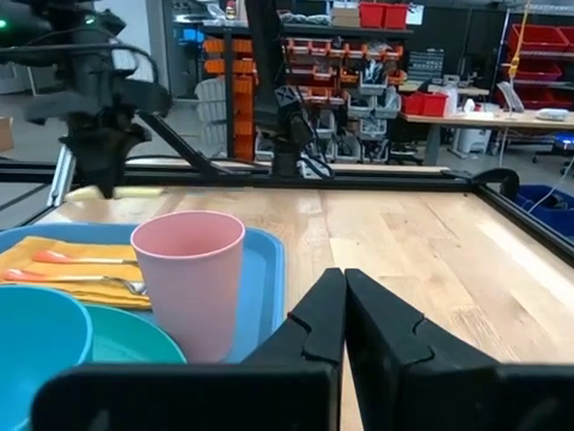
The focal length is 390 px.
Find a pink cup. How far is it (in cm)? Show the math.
Location: (188, 241)
Opposite edges: (177, 341), (190, 210)
Size in the image = √((190 - 177)² + (341 - 210)²) = 132 px
Real size ≈ 9.9 cm
Depth = focal length × real size / size in the image = 390 × 9.9 / 132 = 29.2 cm
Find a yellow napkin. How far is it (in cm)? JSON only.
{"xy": [108, 293], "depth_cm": 36.0}
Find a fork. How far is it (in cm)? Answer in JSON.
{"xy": [12, 274], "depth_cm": 36.8}
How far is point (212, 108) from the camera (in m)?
2.433
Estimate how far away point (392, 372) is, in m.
0.061
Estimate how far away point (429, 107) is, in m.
2.042
